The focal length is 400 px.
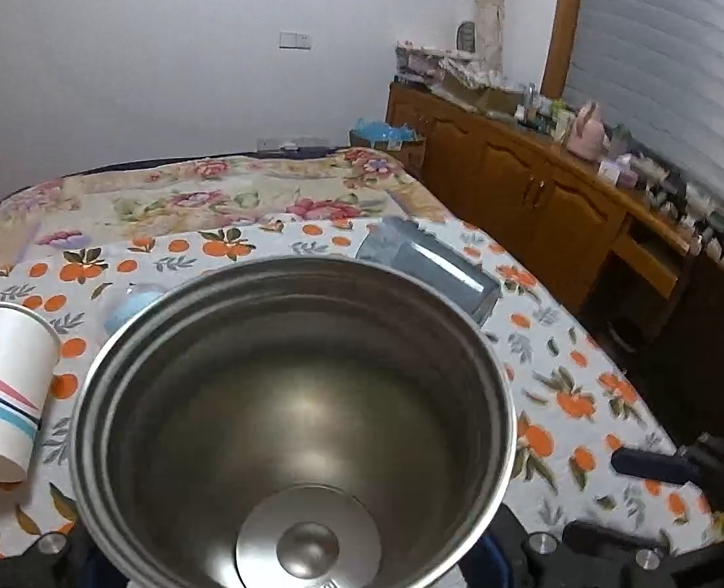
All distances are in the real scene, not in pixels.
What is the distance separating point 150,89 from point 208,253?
183.7 centimetres

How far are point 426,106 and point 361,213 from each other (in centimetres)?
117.8

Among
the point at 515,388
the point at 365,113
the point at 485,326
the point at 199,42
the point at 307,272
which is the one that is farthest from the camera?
the point at 365,113

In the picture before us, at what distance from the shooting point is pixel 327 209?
42.60 inches

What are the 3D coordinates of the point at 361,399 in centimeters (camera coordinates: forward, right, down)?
(12.9, 0.0, 3.5)

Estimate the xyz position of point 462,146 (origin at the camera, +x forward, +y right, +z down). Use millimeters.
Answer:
(1744, 479, -687)

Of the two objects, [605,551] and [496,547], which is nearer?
[496,547]

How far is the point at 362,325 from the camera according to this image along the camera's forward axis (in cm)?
12.4

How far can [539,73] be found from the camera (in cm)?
168.7

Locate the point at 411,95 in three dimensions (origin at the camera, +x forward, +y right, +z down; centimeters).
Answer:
(200.0, 30.0, -108.5)

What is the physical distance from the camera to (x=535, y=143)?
55.24 inches

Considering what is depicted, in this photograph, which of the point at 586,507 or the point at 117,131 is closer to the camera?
the point at 586,507

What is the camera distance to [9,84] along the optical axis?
3.837ft

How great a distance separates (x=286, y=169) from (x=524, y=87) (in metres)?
1.333

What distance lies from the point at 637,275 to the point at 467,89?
3.484 ft

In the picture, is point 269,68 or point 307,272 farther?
point 269,68

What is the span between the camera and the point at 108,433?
0.264ft

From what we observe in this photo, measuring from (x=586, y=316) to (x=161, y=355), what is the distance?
5.109 feet

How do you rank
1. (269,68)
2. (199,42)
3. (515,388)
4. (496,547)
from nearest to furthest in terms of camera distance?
(496,547), (515,388), (199,42), (269,68)

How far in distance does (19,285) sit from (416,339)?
0.349 metres

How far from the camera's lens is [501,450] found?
0.082 m

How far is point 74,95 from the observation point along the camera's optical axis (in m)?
1.416

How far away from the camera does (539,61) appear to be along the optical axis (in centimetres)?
166.3
